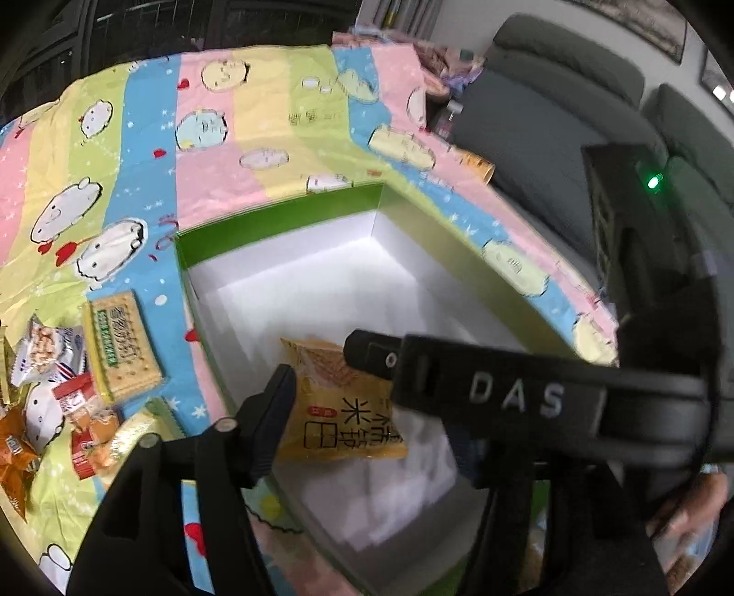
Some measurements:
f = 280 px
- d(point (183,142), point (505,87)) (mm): 842
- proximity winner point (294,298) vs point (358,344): point (358,344)
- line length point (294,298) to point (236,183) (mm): 219
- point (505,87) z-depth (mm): 577
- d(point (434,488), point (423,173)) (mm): 526
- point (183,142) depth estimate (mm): 376
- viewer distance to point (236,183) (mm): 330
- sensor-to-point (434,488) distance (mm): 151
